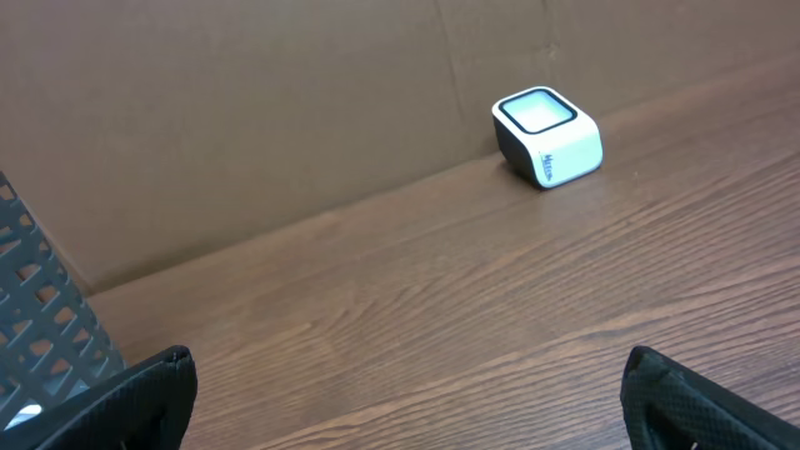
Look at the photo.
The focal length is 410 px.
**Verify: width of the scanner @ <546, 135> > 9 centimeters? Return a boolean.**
true

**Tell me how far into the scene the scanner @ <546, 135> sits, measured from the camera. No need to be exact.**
0.47 meters

